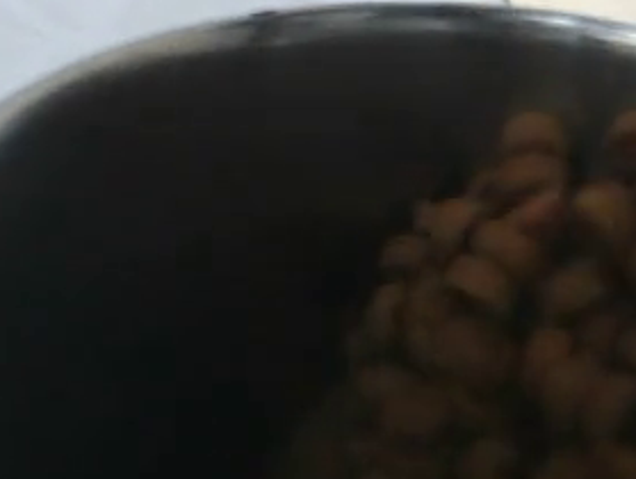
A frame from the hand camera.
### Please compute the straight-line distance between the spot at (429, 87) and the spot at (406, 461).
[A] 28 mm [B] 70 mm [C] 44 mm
[C]

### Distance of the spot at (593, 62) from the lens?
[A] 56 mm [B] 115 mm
[B]

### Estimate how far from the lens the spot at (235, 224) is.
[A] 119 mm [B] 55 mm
[A]

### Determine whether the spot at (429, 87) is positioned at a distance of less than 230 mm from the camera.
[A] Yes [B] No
[A]

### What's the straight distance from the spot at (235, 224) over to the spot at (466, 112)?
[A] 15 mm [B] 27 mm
[B]

